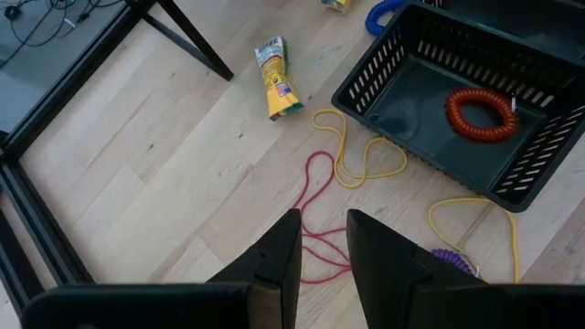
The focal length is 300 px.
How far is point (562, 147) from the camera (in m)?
0.19
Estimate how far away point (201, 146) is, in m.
0.34
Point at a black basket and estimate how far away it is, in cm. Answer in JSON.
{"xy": [437, 54], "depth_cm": 26.6}
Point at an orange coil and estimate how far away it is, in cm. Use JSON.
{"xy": [492, 133], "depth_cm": 23.7}
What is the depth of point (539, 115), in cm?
23.7
